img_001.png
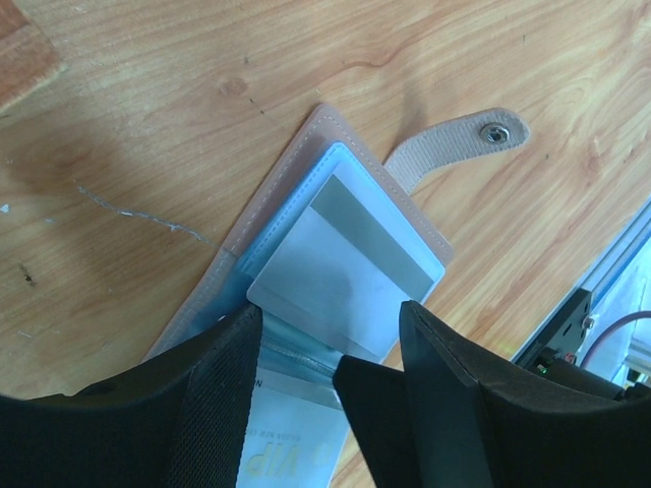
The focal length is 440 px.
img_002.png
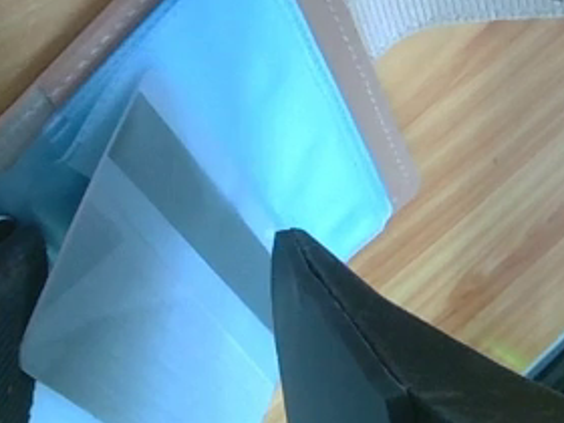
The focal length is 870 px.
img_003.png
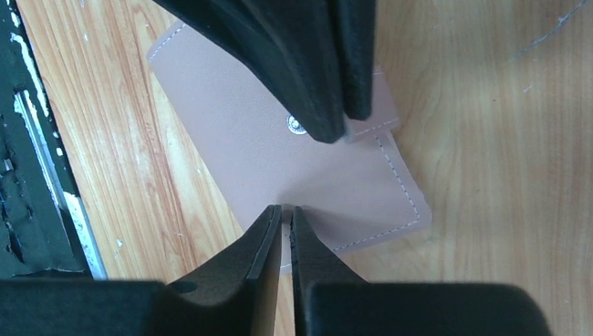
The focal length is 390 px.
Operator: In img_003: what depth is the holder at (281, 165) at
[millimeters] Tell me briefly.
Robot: Roughly 145 mm from the viewpoint.
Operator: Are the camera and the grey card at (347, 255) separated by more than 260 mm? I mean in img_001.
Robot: No
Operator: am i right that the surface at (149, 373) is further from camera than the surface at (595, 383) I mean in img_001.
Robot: No
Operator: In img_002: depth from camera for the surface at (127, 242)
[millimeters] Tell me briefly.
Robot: That's 151 mm.
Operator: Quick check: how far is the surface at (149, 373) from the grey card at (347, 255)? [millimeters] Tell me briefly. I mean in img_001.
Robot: Roughly 92 mm.
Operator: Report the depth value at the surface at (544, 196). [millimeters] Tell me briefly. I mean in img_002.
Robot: Maybe 295 mm.
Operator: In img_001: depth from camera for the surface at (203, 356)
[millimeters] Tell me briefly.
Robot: Estimated at 90 mm.
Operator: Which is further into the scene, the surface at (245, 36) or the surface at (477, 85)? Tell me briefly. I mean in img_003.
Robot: The surface at (477, 85), it's more distant.
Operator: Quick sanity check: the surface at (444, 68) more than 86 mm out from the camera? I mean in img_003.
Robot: Yes
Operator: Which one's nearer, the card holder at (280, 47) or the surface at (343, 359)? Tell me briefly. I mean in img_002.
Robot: Should be the surface at (343, 359).
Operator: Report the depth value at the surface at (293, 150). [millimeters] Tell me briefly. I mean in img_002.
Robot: 187 mm, roughly.
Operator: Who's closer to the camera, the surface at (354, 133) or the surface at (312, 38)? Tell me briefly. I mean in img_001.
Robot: It's the surface at (312, 38).
